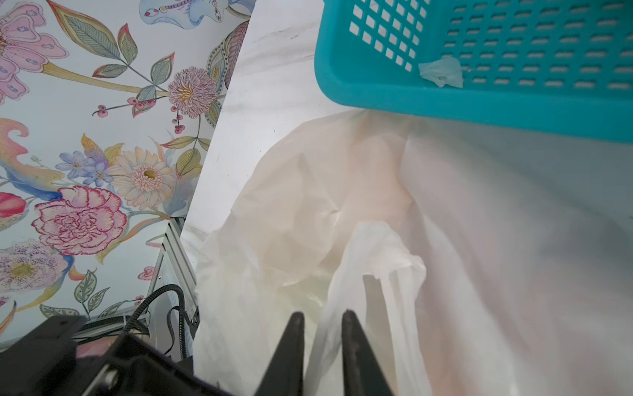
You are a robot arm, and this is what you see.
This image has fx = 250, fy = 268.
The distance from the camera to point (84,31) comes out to 13.3 in.
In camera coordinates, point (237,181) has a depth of 16.3 in.
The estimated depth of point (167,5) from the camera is 14.8 in.
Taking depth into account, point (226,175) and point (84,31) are 10.4 in apart.
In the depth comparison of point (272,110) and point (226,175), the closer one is point (272,110).
